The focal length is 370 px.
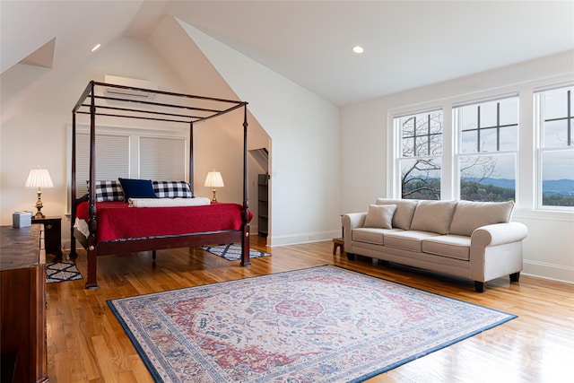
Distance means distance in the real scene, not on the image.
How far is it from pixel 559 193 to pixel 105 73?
6.47 metres

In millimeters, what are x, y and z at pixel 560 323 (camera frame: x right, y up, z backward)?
(2064, -993, -2803)

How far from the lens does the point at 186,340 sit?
2506mm

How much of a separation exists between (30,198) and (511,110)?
653cm

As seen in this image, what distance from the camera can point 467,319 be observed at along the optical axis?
9.43 feet

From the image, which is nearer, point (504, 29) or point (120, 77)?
point (504, 29)

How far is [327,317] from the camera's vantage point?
2928mm

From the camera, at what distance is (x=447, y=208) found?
4555 millimetres

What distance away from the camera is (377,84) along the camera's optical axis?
5613mm

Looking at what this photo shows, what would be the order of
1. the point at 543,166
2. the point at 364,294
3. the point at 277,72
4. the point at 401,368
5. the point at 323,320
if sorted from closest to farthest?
1. the point at 401,368
2. the point at 323,320
3. the point at 364,294
4. the point at 543,166
5. the point at 277,72

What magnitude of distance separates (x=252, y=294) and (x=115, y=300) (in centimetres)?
122

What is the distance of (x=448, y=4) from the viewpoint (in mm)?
3605

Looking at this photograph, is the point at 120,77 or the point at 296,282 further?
the point at 120,77

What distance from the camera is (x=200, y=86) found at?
20.6ft

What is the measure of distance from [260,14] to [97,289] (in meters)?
3.53

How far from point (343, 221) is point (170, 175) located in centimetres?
322

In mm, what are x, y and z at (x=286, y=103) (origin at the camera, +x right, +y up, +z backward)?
(-7, 1446, -6121)

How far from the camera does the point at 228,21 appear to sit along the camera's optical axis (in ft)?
15.6

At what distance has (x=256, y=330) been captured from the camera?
268 centimetres

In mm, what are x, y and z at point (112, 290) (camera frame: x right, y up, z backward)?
(-1706, -965, -3639)

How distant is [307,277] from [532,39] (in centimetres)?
343

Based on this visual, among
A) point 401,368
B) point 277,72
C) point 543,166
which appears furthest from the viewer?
point 277,72

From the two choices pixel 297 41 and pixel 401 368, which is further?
pixel 297 41
